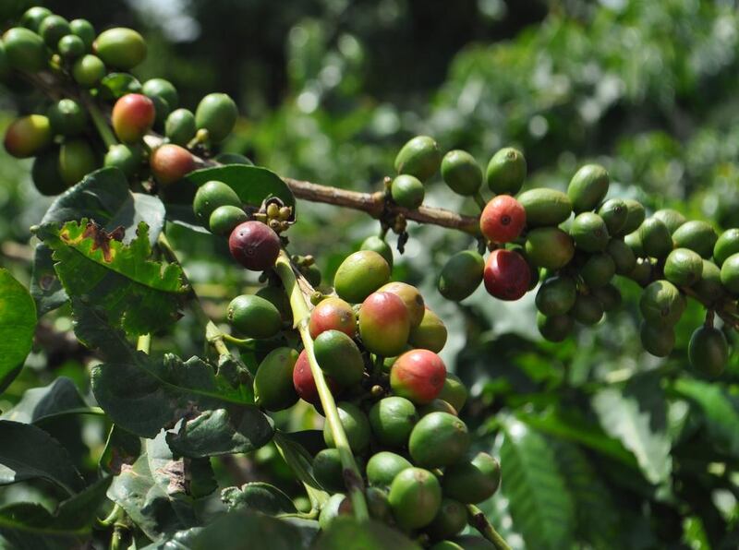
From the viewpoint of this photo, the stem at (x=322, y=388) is 0.30m away.
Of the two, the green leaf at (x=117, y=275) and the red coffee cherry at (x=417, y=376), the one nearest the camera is the red coffee cherry.
